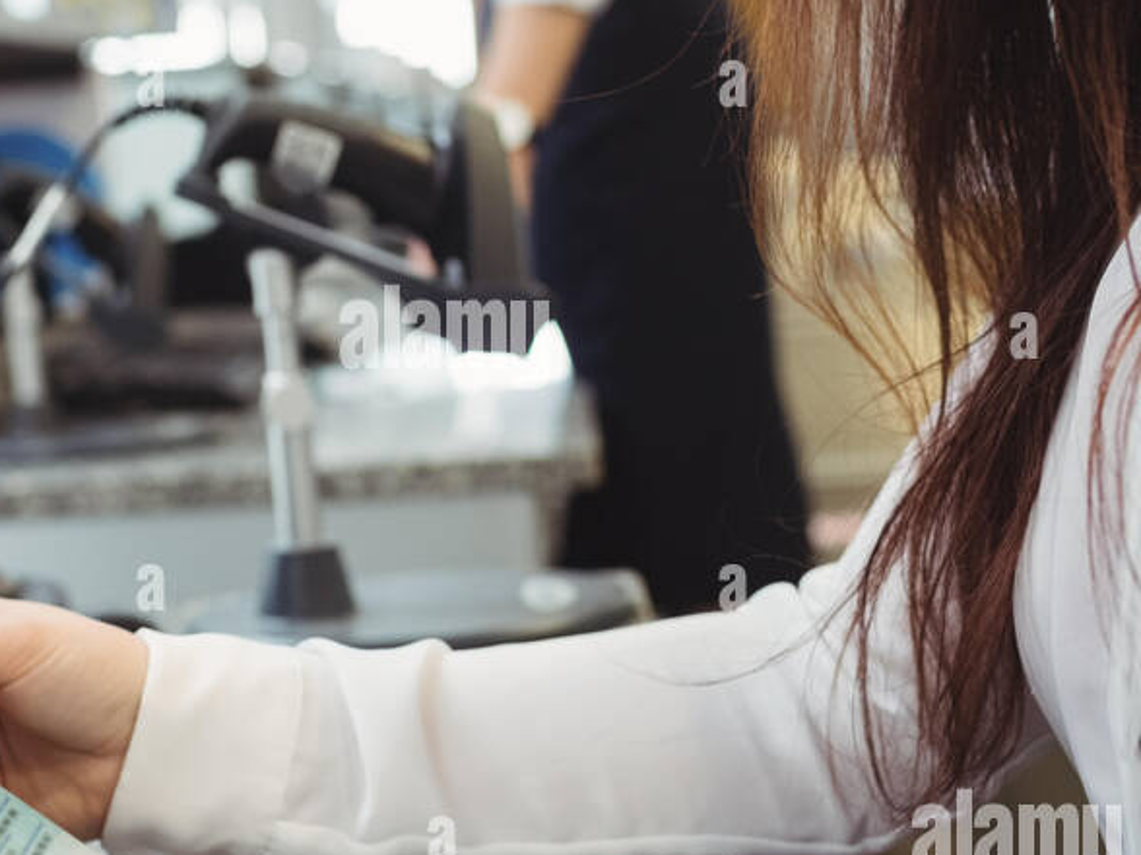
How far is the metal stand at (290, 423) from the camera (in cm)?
117.6
